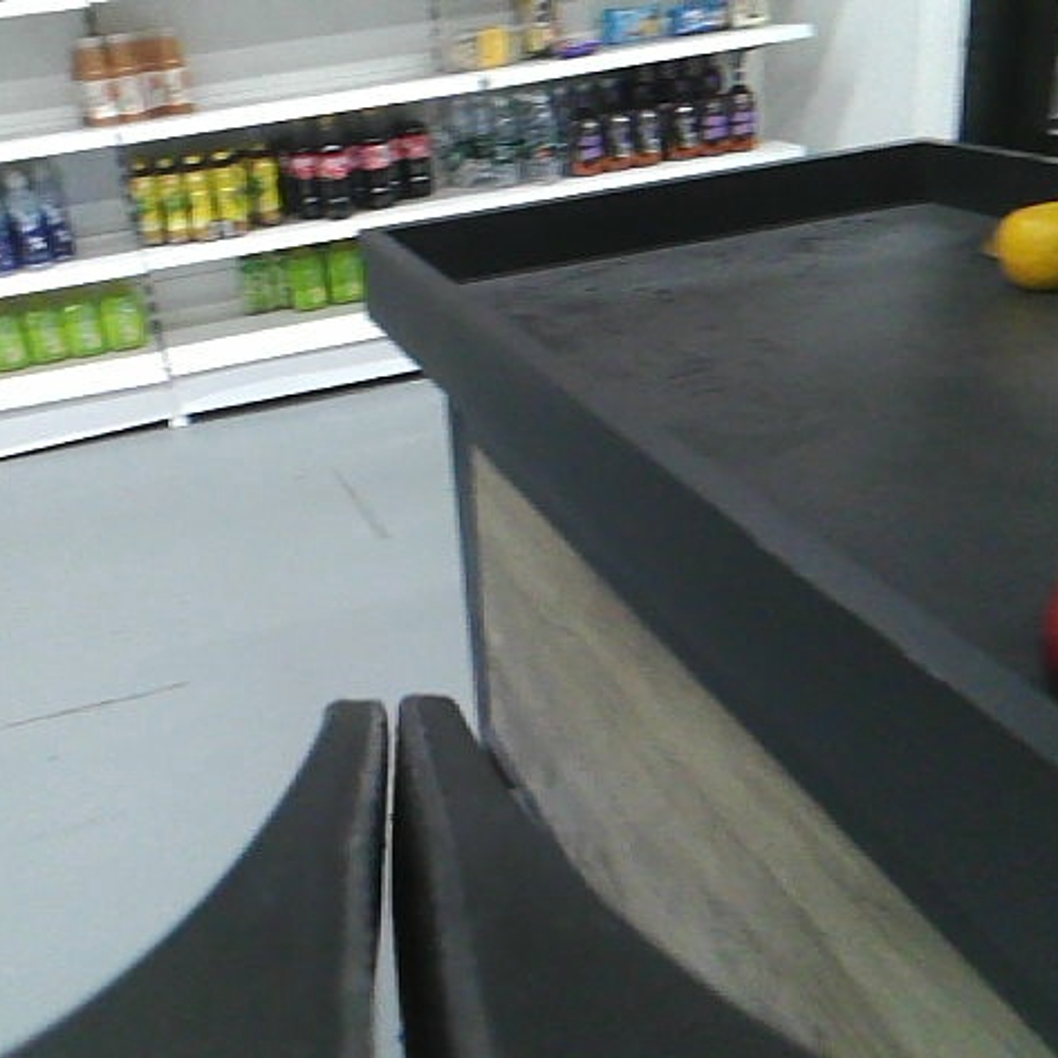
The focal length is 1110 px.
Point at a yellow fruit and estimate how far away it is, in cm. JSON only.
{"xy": [1047, 245], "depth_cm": 101.6}
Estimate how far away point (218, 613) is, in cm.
202.3
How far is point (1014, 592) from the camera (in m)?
0.608
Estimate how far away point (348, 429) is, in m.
2.760
